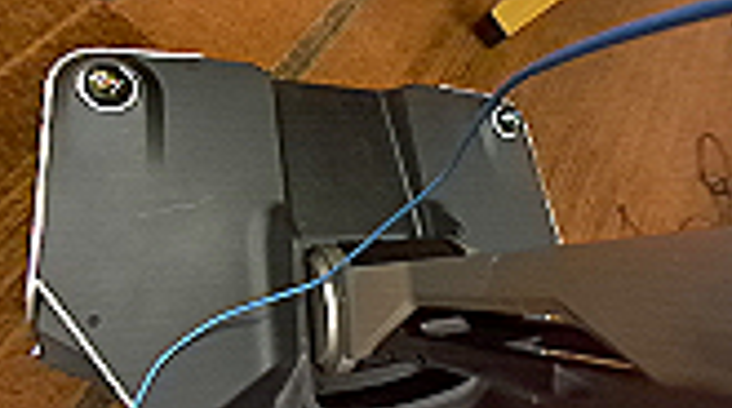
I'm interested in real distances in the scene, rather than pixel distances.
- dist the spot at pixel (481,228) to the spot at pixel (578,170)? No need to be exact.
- ~72 cm
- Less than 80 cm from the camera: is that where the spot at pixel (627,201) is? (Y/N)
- N
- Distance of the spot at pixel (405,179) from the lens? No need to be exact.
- The depth is 57 cm.
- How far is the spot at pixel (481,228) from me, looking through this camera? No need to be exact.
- The camera is 57 cm from the spot at pixel (481,228).
